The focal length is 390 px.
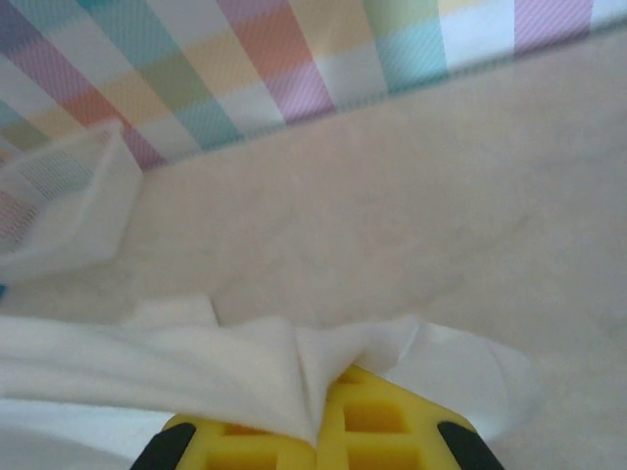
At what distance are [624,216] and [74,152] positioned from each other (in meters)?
0.828

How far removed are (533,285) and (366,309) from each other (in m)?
0.157

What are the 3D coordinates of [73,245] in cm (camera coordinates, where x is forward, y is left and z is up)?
(53.7, 33.0, -1.3)

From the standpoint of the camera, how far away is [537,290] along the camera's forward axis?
346 mm

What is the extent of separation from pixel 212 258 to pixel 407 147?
0.303 meters

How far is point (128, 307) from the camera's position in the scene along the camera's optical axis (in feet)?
1.801

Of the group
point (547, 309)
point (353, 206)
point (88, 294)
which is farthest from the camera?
point (88, 294)

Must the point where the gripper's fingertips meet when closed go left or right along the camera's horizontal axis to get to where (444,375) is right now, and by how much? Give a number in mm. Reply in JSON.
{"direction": "right", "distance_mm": 116}

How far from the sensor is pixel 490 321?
13.70 inches

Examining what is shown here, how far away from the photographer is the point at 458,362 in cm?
33.7

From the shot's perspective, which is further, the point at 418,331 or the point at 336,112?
the point at 336,112

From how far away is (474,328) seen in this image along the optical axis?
1.149 ft

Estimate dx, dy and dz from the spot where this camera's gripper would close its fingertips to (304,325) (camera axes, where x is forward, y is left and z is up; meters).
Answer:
(0.329, 0.007, -0.063)

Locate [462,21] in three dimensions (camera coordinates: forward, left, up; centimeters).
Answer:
(49.3, -19.9, 27.8)

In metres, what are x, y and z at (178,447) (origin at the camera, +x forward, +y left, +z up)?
(0.058, 0.020, -0.032)

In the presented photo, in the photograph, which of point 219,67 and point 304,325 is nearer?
point 304,325

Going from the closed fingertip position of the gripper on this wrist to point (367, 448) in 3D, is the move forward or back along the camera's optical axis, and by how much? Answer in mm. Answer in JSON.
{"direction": "back", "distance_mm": 34}

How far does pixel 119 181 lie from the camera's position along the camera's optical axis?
0.634m

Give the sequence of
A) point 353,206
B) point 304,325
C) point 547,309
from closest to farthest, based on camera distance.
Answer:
point 547,309 < point 304,325 < point 353,206

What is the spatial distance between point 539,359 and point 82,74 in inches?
27.92

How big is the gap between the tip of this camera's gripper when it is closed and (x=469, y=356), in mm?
290

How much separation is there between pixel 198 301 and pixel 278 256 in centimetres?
12.2

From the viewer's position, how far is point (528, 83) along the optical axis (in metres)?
0.477

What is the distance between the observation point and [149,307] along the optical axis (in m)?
0.531

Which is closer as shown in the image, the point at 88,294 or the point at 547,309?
the point at 547,309

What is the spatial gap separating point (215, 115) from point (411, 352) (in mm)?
495

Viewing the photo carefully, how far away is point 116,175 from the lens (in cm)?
62.4
